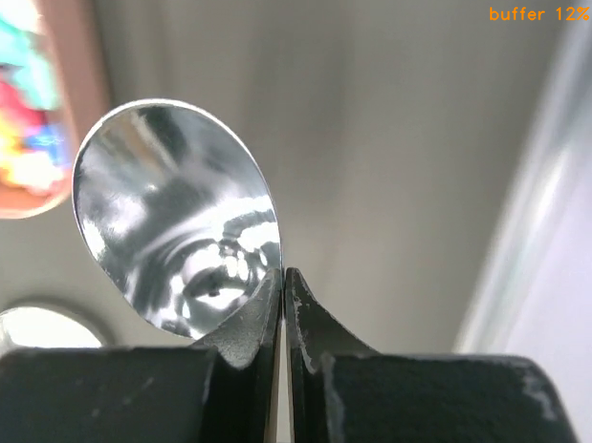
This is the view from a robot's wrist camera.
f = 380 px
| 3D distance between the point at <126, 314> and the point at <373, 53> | 0.22 m |
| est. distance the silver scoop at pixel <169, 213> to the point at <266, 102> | 0.07 m |
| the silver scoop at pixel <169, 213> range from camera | 0.15 m |
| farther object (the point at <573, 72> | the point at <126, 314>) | the point at <126, 314> |
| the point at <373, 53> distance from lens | 0.17 m |
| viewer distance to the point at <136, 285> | 0.15 m |
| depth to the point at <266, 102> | 0.18 m |
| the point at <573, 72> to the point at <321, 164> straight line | 0.12 m |
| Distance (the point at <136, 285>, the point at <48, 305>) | 0.16 m |
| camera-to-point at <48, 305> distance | 0.25 m |
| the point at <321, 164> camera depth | 0.20 m |
